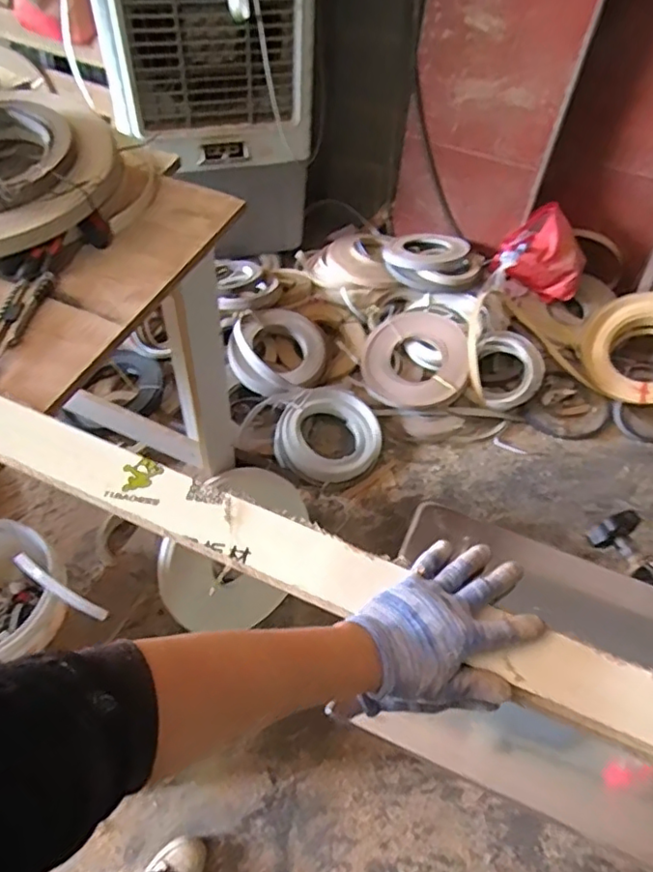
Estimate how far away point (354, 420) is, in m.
1.616
